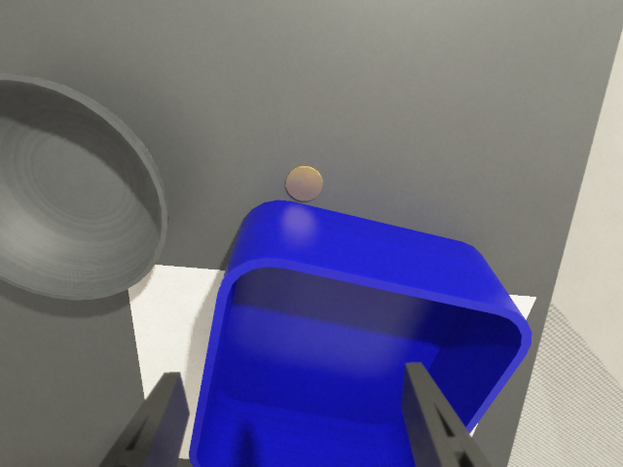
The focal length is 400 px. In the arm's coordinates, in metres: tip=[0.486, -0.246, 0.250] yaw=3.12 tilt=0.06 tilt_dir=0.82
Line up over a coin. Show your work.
Coin: at (304, 183)
Where the gripper would land: (306, 169)
Error right in the image ≈ -0.001 m
Error up in the image ≈ -0.009 m
Image right, in the arm's axes = (cos(yaw), sin(yaw)) = (cos(3.12), sin(3.12)) = (-1.000, 0.022)
Image up, in the arm's axes = (-sin(yaw), cos(yaw)) = (-0.022, -1.000)
Move = error right * image right + error up * image up = -0.001 * (-1.000, 0.022) + (-0.009) * (-0.022, -1.000) = (0.001, 0.009) m
Target = tip + move = (0.486, -0.246) + (0.001, 0.009) = (0.487, -0.237) m
Distance to move = sqrt(0.001^2 + 0.009^2) = 0.009 m
Lined up before moving (within 0.02 m)? 0.009 < 0.02, so yes
